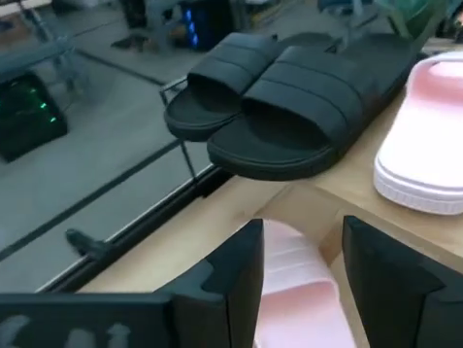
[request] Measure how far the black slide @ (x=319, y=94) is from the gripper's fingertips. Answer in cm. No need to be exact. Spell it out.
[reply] Nineteen centimetres.
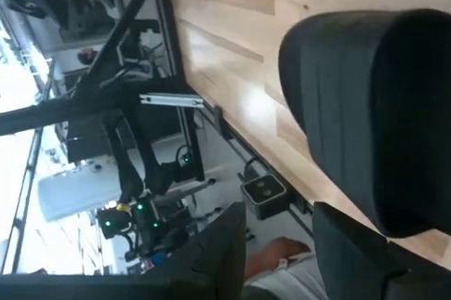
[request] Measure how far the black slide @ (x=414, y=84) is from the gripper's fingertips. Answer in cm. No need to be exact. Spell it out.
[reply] Eight centimetres.
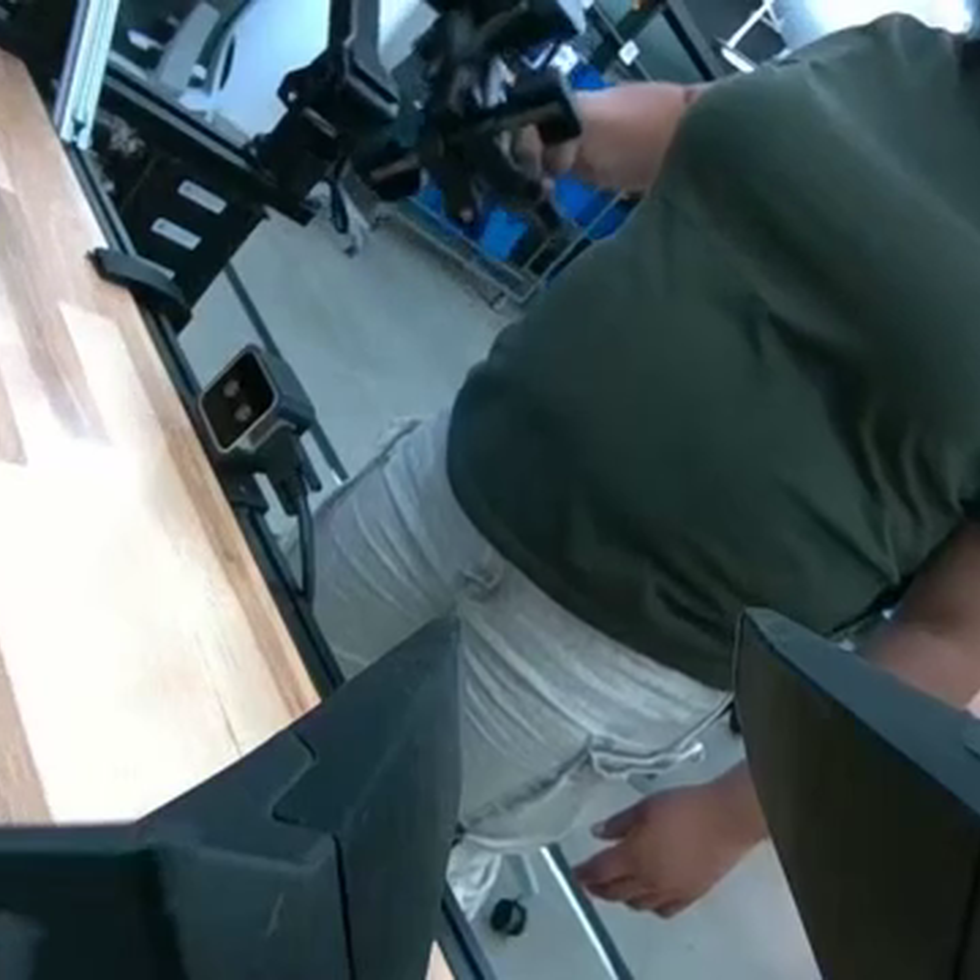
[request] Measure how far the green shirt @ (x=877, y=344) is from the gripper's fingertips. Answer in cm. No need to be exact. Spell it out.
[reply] Forty-three centimetres.
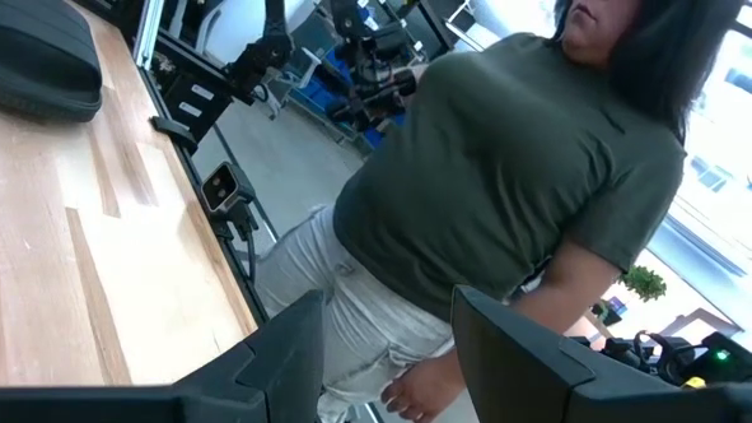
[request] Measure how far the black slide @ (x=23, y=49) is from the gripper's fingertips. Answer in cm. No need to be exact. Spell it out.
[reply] Thirty-eight centimetres.
